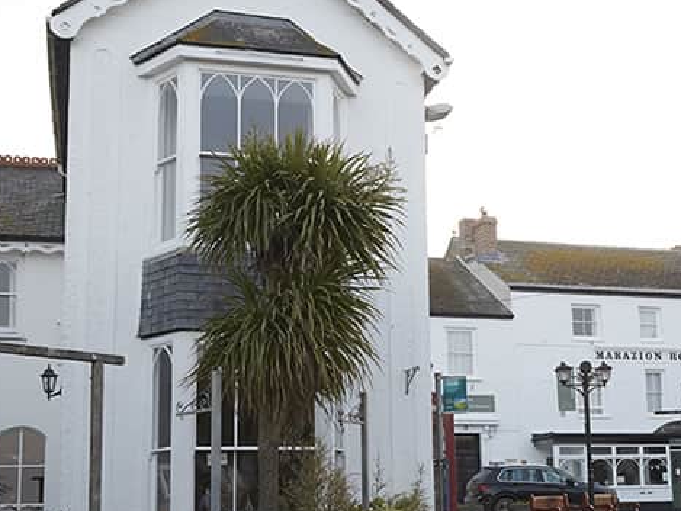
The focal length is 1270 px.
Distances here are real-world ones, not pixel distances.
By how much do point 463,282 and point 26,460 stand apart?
24.9 m

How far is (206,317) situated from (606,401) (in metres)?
29.4

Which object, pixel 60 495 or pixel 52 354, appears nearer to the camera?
pixel 52 354

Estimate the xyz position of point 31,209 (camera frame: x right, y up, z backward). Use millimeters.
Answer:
(-5128, 769, -21428)

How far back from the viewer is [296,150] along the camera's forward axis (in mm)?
13439

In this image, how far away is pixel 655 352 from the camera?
4349 centimetres

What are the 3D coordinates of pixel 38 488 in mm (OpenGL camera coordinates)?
(-4554, -3521, -19614)

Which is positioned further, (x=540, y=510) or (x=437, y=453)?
(x=540, y=510)

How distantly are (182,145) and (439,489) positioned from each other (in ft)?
18.2

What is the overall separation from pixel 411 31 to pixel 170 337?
5.98 metres

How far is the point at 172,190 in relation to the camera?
16613mm

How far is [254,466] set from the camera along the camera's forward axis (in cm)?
1539

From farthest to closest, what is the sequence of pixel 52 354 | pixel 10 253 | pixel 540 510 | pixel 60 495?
pixel 540 510
pixel 10 253
pixel 60 495
pixel 52 354

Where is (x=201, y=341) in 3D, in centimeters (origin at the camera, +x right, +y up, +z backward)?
(-148, -92, -1368)

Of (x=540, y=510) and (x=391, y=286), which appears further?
(x=540, y=510)

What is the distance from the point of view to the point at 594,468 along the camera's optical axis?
136ft

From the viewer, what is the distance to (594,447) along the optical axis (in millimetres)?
41112

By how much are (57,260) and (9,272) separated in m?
0.75

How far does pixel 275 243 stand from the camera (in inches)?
530

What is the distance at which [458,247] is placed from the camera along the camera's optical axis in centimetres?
4592

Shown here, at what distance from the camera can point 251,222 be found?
13.2m

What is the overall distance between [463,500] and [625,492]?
8076 mm

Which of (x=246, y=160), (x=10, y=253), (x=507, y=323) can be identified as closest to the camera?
(x=246, y=160)
